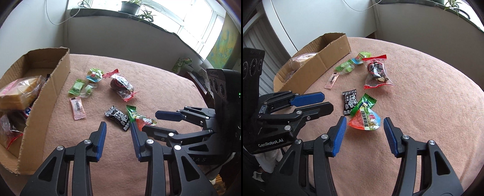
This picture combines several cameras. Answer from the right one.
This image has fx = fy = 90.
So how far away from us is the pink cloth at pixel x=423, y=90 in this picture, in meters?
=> Close to 0.151 meters.
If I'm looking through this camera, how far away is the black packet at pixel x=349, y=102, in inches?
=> Roughly 6.4 inches.
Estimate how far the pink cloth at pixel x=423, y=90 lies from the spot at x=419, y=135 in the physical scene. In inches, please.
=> That's roughly 3.4 inches.
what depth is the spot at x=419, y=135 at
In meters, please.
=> It's about 0.113 meters away.
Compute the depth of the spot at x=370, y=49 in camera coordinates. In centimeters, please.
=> 25.2 centimeters, roughly.
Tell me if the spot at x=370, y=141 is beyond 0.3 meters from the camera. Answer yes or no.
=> no
